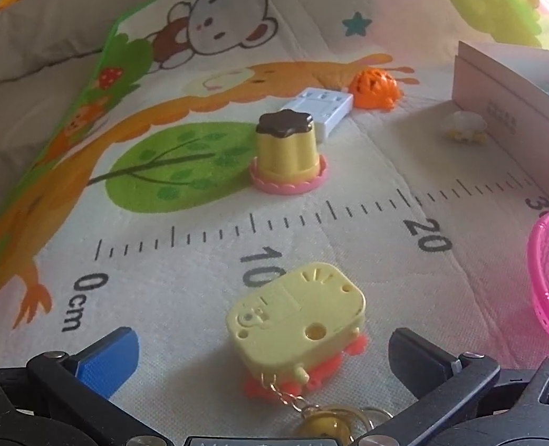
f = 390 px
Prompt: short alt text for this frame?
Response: Gripper over small toys on a cartoon mat

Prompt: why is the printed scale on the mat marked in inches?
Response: It isn't, the scale is labelled in cm.

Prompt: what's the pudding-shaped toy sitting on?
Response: a pink scalloped base

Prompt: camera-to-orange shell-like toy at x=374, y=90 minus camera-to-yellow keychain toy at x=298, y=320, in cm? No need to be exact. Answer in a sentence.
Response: The orange shell-like toy at x=374, y=90 is farther from the camera than the yellow keychain toy at x=298, y=320 by 21 cm.

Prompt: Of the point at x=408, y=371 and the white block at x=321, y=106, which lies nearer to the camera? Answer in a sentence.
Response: Of the point at x=408, y=371 and the white block at x=321, y=106, the lower depth value goes to the point at x=408, y=371.

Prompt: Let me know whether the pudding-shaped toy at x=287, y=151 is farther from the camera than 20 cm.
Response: Yes.

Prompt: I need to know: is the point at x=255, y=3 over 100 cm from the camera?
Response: No.

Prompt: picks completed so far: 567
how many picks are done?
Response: 567 picks

